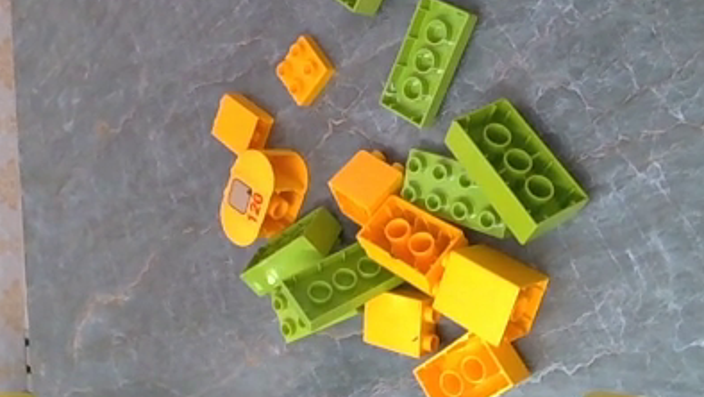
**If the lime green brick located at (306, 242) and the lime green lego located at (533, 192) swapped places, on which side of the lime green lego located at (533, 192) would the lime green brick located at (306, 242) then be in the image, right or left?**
Right

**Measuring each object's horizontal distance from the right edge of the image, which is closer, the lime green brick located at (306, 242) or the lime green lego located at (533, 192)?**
The lime green lego

